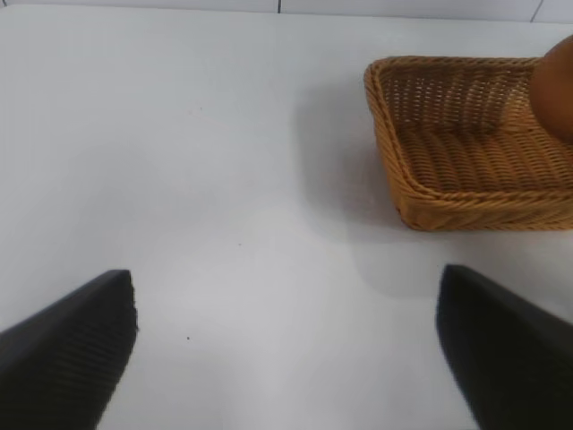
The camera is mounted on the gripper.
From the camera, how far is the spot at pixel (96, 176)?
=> 18.2 inches
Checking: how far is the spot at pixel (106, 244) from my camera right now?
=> 16.4 inches
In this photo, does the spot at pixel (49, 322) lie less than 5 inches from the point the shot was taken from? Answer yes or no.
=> yes
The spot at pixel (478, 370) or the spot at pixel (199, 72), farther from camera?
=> the spot at pixel (199, 72)
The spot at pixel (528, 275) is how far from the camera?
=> 16.6 inches
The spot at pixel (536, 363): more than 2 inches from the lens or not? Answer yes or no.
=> yes
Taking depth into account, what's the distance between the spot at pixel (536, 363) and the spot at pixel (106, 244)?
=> 15.6 inches
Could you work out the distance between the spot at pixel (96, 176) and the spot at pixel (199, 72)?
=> 7.7 inches
